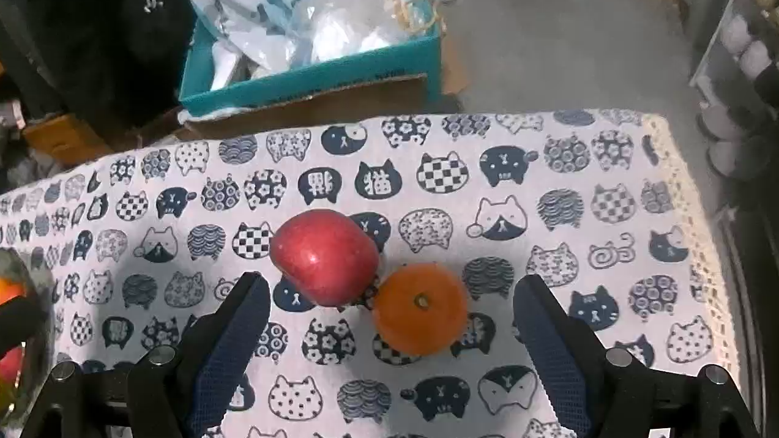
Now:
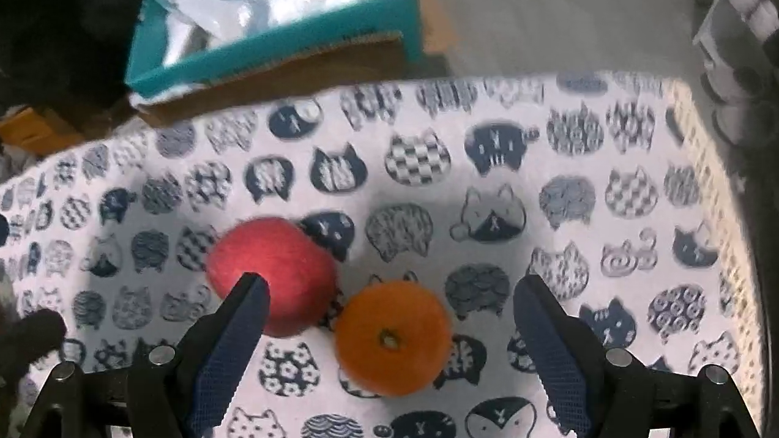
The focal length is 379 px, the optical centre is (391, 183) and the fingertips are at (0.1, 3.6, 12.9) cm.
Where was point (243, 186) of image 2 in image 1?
[296, 190]
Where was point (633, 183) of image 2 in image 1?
[615, 196]
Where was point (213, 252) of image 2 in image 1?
[269, 242]
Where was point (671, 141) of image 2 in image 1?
[647, 162]
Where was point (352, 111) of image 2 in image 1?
[391, 133]
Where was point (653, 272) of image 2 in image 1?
[632, 265]
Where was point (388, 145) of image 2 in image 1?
[419, 161]
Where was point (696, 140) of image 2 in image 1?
[669, 161]
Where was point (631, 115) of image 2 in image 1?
[613, 141]
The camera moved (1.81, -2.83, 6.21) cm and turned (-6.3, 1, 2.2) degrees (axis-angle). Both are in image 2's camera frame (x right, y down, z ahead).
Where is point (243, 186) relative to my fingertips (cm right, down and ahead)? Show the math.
Same point in image 1: (296, 190)
Lens distortion: too large to triangulate
Depth ~ 26.0 cm
Right of the camera ~ -10.8 cm
Down from the camera ~ 0.3 cm
From the fingertips = (right, down, depth) - fingertips = (-10.8, 0.3, 26.0) - (0.1, 3.6, 12.9) = (-10.9, -3.3, 13.1) cm
Between the fingers? no
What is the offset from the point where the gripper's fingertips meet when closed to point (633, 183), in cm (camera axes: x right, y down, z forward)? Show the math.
Same point in image 1: (615, 196)
Lens distortion: significant, but it mostly cancels in the depth
With the camera's turn undone = (615, 196) rotated by (6.3, -1, -2.2) degrees = (606, 146)
Parallax in y = 146 - 183 = -37 px
Pixels from centre = 146 - 183 = -37 px
Depth = (focal length * move down - pixels from centre * move ahead) / parallax = (379 * (-2.83) - (-37) * 6.21) / (-37) = (-1072.57 - (-229.77)) / (-37) = -842.8 / (-37) = 22.8 cm
Right of the camera ~ 17.1 cm
Down from the camera ~ 0.1 cm
From the fingertips = (right, down, depth) - fingertips = (17.1, 0.1, 22.8) - (0.1, 3.6, 12.9) = (17.0, -3.5, 9.9) cm
Between the fingers? no
